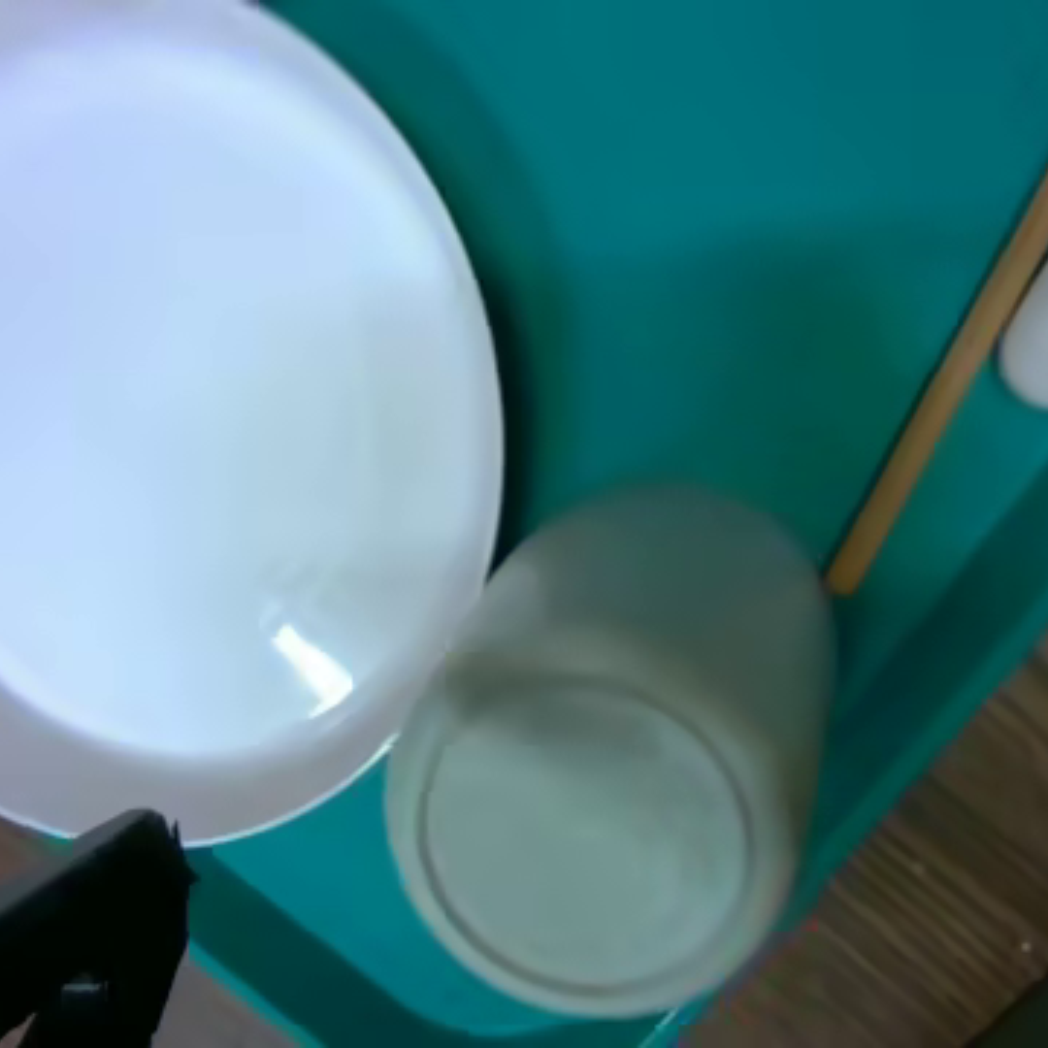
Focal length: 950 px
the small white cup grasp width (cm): 5.4
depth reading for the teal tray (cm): 19.0
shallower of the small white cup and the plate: small white cup
